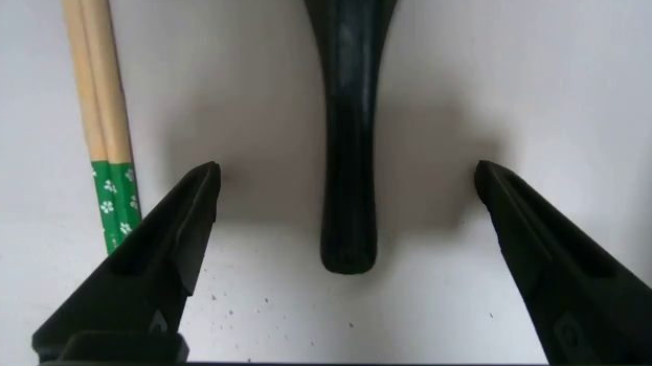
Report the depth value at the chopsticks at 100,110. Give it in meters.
0.118 meters
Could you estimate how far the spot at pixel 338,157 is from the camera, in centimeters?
11.5 centimeters
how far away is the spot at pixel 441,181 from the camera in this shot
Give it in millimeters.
127 millimeters
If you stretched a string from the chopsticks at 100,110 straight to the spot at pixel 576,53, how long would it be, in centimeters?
16.4 centimeters
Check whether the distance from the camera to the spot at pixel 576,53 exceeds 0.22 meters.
No
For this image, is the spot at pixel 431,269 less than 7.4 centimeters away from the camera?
No
